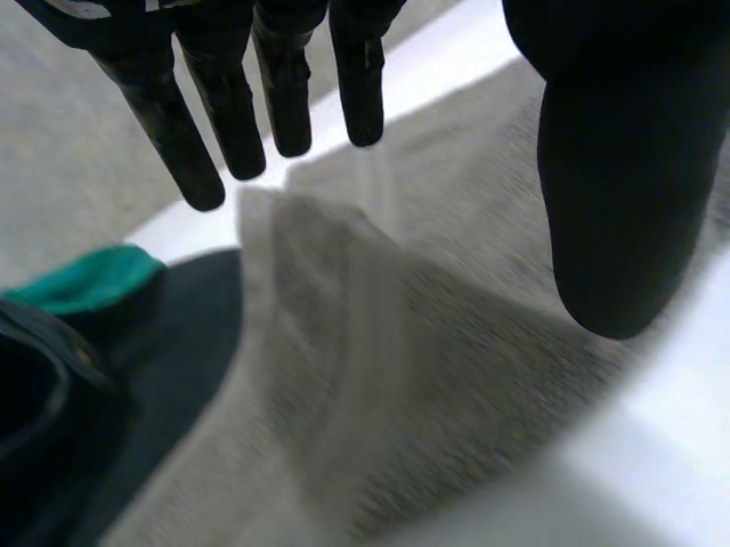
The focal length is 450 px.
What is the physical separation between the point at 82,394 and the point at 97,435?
0.022 meters

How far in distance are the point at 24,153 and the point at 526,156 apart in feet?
1.792

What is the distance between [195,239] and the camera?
432mm

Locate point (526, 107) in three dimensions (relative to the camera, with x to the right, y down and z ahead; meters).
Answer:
(0.111, -0.118, 0.308)

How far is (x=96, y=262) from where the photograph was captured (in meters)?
0.289

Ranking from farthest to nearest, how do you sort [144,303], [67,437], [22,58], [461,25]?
1. [461,25]
2. [22,58]
3. [144,303]
4. [67,437]

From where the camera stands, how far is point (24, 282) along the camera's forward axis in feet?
1.795

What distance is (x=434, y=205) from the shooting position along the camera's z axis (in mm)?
267

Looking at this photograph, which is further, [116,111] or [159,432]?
[116,111]

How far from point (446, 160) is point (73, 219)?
48.6 centimetres

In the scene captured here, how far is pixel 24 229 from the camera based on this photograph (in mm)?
530

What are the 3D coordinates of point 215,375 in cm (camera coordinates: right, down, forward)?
(-7.4, 4.8, 21.8)

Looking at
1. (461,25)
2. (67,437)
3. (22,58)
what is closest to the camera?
(67,437)

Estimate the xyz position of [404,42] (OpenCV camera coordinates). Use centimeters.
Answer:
(5.7, -35.2, 66.7)

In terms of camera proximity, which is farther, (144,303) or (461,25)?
(461,25)

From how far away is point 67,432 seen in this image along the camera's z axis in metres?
0.188

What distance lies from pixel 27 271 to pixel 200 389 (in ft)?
1.556

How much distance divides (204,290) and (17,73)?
419 mm

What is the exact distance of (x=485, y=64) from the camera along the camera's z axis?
40.0 cm

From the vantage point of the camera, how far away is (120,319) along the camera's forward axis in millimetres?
253

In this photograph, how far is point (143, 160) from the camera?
0.566m

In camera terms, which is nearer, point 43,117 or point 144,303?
point 144,303

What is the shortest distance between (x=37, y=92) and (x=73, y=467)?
0.484 metres
